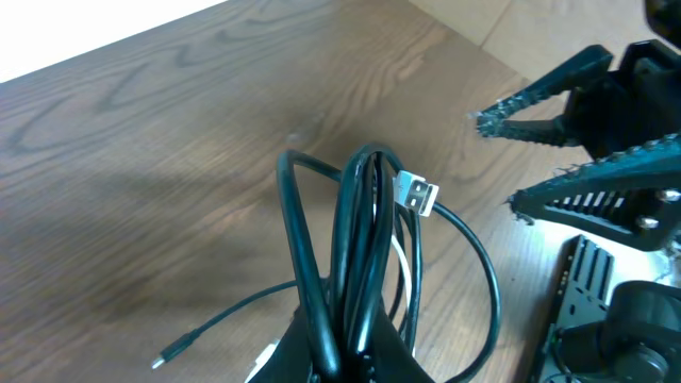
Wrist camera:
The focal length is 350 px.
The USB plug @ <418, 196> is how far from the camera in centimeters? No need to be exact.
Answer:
Around 14 cm
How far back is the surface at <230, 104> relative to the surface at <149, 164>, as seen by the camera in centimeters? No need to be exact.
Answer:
Around 8 cm
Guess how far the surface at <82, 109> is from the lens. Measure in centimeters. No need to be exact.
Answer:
Around 45 cm
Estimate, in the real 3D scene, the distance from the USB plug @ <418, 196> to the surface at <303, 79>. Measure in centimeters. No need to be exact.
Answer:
Around 50 cm
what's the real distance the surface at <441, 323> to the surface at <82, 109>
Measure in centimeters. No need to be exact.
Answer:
Around 54 cm
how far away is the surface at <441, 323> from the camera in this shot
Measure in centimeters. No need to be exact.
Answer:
Around 42 cm
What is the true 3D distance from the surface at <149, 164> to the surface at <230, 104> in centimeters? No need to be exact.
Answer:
Around 15 cm
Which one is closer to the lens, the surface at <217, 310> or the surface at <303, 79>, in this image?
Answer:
The surface at <217, 310>
